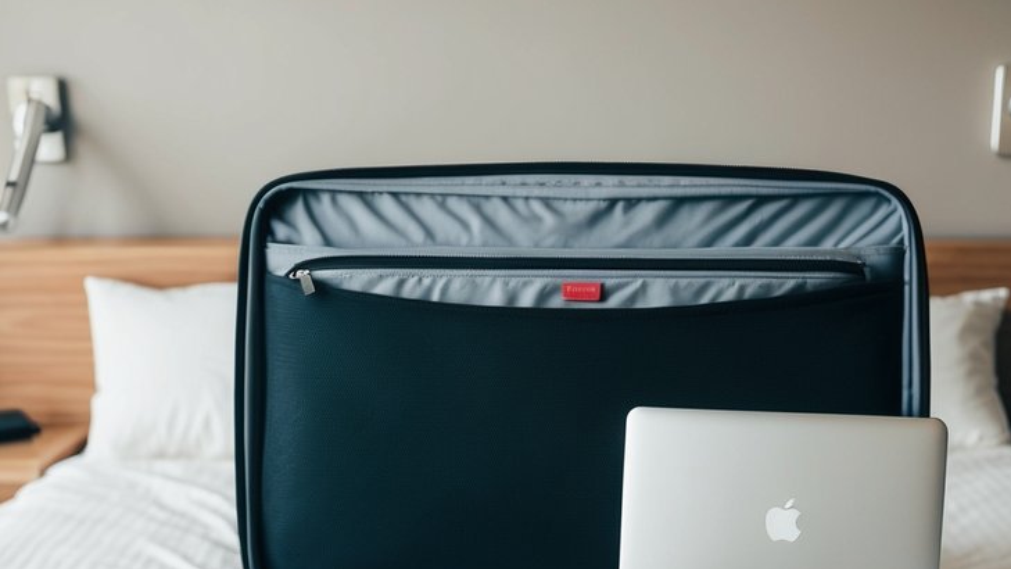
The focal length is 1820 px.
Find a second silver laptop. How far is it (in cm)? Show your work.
Pixel: (781, 519)
Endpoints: (623, 523), (939, 519)
Size in pixels = √((939 - 623)² + (523 - 519)²) = 316 px
Real size ≈ 26.7 cm
Distance = focal length × real size / size in pixels = 1820 × 26.7 / 316 = 153.8 cm
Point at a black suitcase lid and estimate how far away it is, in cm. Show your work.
Pixel: (438, 351)
Endpoints: (236, 442), (920, 239)
Size in pixels = √((920 - 236)² + (442 - 239)²) = 713 px
Real size ≈ 65.8 cm
Distance = focal length × real size / size in pixels = 1820 × 65.8 / 713 = 168.0 cm
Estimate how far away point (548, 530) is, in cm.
166.8
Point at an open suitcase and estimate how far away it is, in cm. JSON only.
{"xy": [513, 514], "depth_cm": 166.3}
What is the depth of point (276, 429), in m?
1.70
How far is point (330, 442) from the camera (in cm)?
167.1
